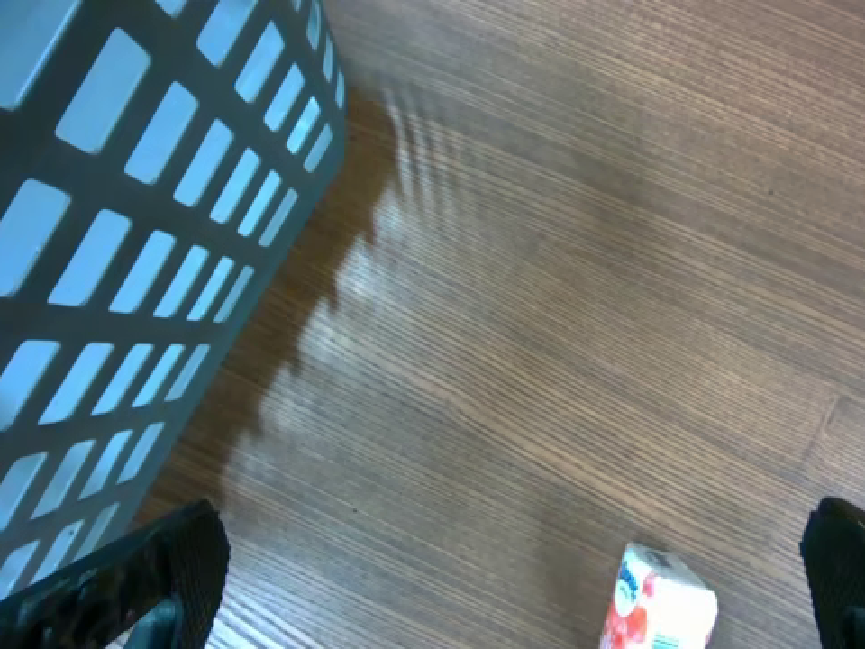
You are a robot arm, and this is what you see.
**Given the wrist camera frame, should the end effector be moved up or down to point directly at the grey plastic lattice basket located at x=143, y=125? Reply in plain English.**
Direction: up.

**distance left right from fingers to the grey plastic lattice basket? Reply in plain English.**
It comes to 3.6 inches to the left.

**Report the distance the grey plastic lattice basket lies ahead of the fingertips along the gripper's heading. Reply in plain English.**
3.0 inches from the fingertips.

